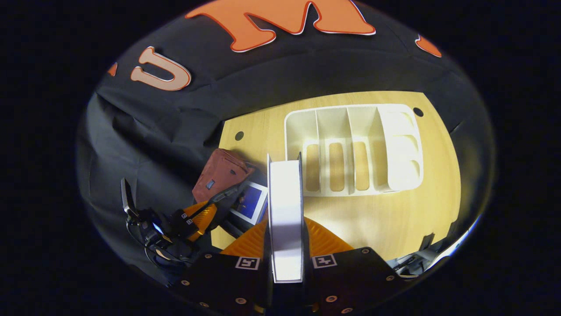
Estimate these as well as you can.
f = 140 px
The schoolbag at x=221, y=174 is how far from the camera?
1. 0.54 m
2. 0.28 m
-> 1.
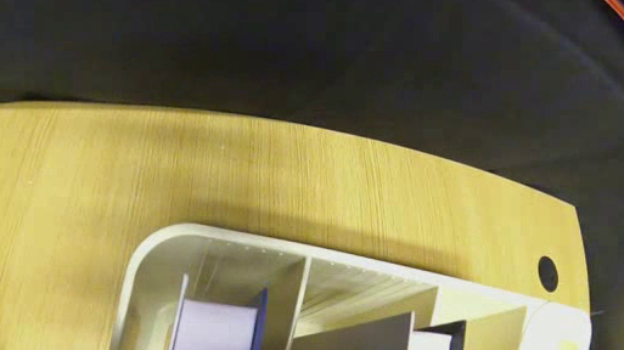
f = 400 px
The pale wood-grain table at x=83, y=182 is how far from the camera?
1. 1.11 m
2. 0.63 m
3. 0.36 m
-> 3.
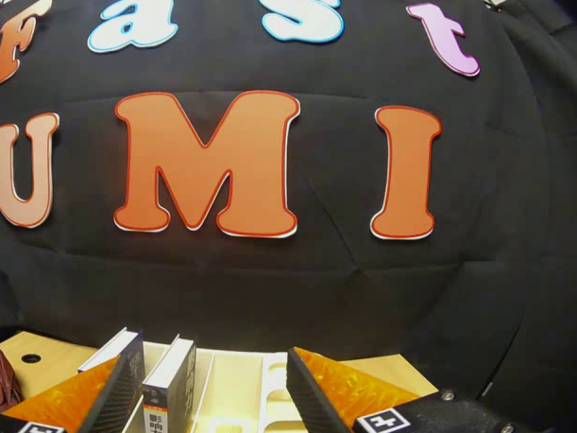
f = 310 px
The white-spined book at x=167, y=406 is how far from the camera?
1. 0.26 m
2. 0.15 m
3. 0.45 m
-> 1.
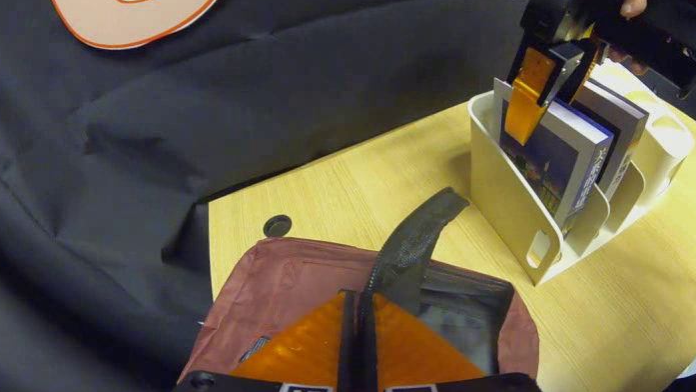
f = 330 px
The surface at x=483, y=156 is how far from the camera?
1. 0.20 m
2. 0.86 m
3. 0.10 m
4. 0.42 m
-> 4.
